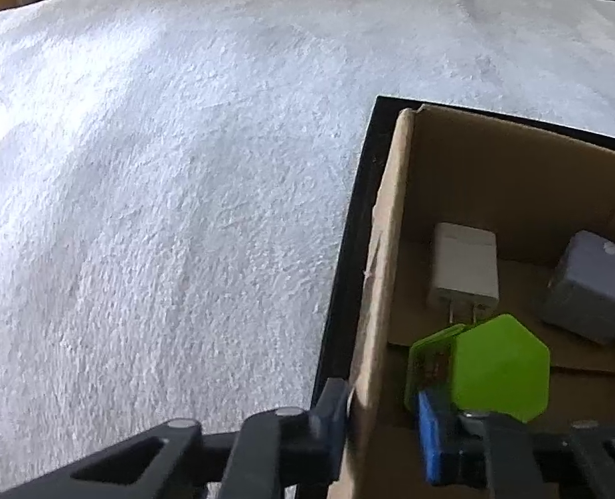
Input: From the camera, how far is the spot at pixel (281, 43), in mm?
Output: approx. 470 mm
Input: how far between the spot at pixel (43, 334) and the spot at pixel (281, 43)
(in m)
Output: approx. 0.352 m
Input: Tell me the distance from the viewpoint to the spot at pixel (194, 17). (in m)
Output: approx. 0.519 m
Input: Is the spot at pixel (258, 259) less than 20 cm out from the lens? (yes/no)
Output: no
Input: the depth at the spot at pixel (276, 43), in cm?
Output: approx. 47.1 cm
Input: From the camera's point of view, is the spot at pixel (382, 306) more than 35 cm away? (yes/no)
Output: no
